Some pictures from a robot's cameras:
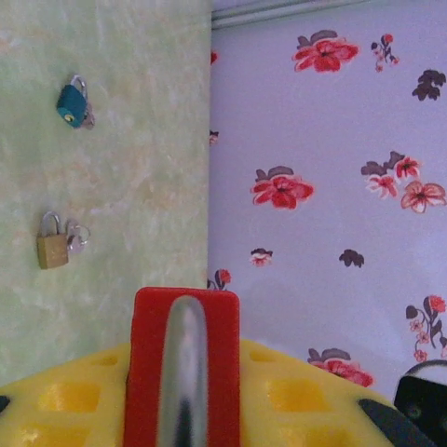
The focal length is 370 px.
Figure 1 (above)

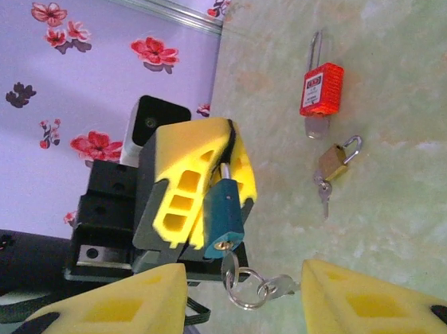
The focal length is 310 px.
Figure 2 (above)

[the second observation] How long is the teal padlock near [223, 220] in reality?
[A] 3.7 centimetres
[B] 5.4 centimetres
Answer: A
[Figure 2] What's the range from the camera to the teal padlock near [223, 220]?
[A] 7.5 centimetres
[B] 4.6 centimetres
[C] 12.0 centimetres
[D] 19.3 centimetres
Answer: C
